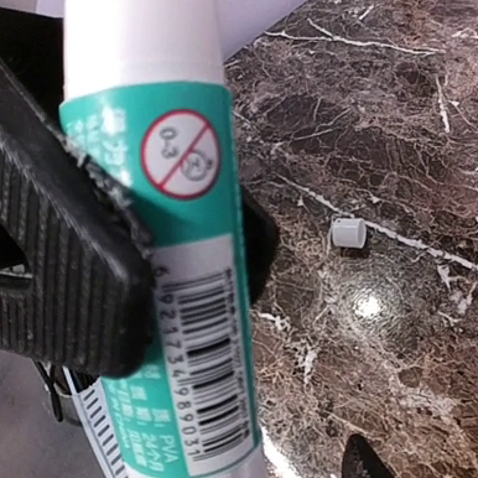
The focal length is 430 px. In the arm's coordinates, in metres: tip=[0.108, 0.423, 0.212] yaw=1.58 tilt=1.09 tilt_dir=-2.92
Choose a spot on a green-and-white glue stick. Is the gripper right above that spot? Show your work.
Green-and-white glue stick: pixel (169, 249)
Spot straight below the gripper: (263, 454)
Gap right in the picture ≈ 0.016 m (measured parallel to the ground, though from here the point appears left of the landing spot)
Gap up in the picture ≈ 0.016 m
Picture right, in the arm's axes = (cos(yaw), sin(yaw)) = (cos(1.58), sin(1.58)) = (-0.009, 1.000)
Picture up, in the arm's axes = (-sin(yaw), cos(yaw)) = (-1.000, -0.009)
Move = gap right · picture right + gap up · picture up = 0.016 · (-0.009, 1.000) + 0.016 · (-1.000, -0.009) = (-0.016, 0.016) m
Goal = tip + move = (0.108, 0.423) + (-0.016, 0.016) = (0.092, 0.439) m
Length of the move = √((-0.016)² + 0.016²) = 0.023 m
Lined up (within 0.02 m)? 0.023 ≥ 0.02, so no
